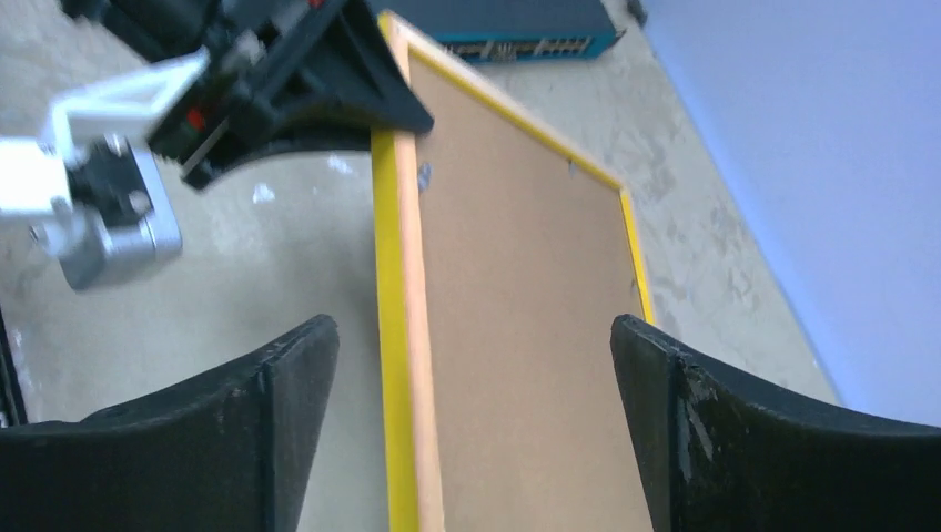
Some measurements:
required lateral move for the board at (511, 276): right
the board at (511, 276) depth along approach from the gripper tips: 0.110 meters
